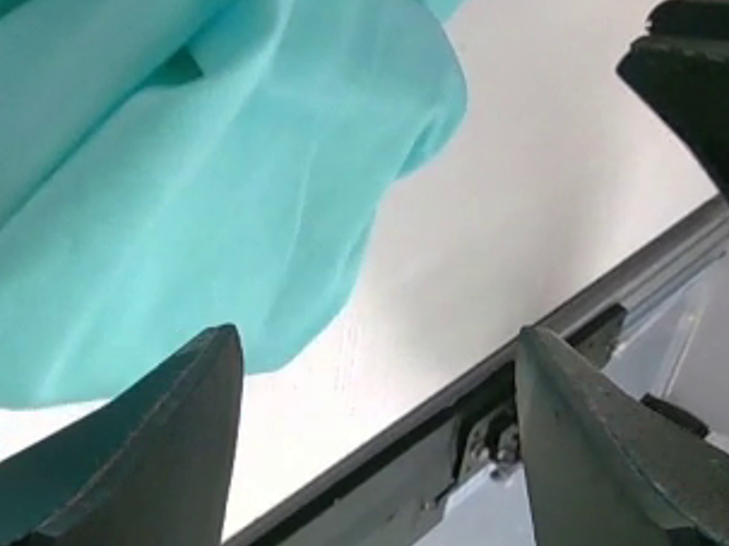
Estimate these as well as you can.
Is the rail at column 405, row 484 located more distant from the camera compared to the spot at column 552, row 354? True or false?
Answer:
True
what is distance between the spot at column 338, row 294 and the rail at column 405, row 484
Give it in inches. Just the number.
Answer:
11.7
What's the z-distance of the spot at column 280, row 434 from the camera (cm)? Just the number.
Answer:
49.8
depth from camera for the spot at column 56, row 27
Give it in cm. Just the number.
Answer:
23.3
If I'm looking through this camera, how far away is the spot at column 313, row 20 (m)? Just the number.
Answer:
0.289
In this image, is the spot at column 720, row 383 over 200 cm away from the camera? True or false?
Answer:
False
